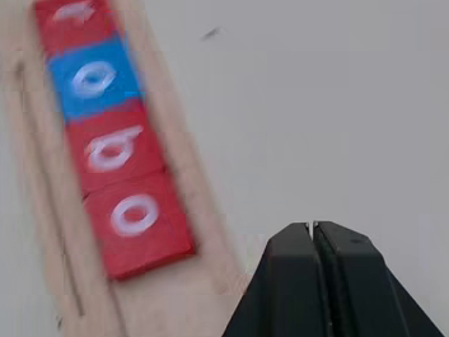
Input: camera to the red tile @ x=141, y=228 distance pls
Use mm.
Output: 182 mm
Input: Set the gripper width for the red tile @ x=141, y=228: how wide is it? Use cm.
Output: 3.2 cm
